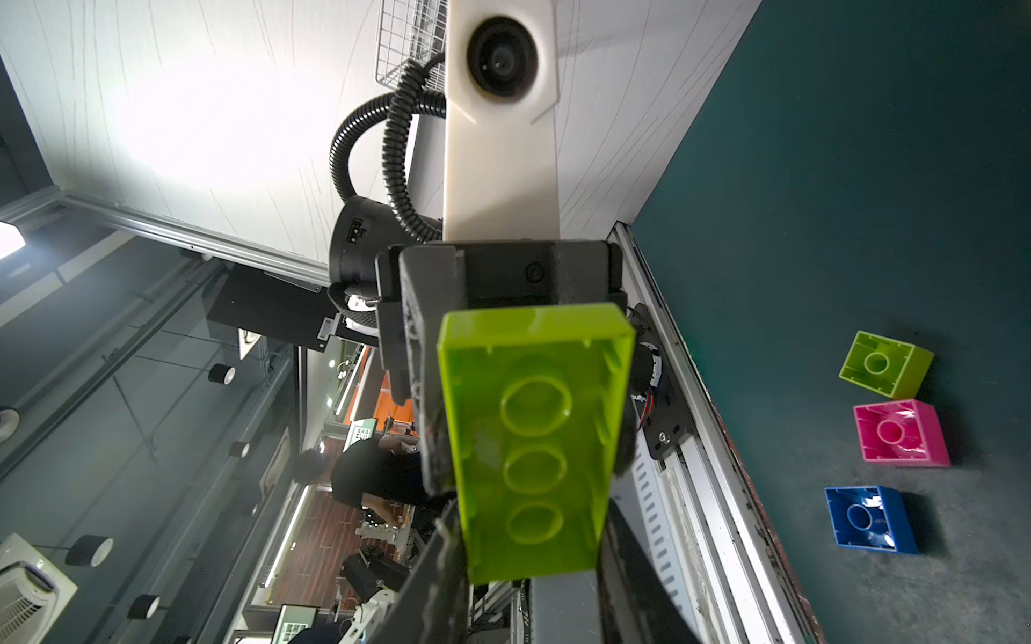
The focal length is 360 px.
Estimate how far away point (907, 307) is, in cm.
23.5
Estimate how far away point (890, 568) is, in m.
0.211
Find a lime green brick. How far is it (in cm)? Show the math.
Position in the image: (535, 459)
Edge pixels: (452, 449), (619, 428)
Apparent span = √((619 - 452)² + (449 - 428)²) = 168 px
Real span ≈ 3.3 cm
Depth = focal length · real span / apparent span = 360 · 3.3 / 168 = 7.1 cm
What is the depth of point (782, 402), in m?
0.296
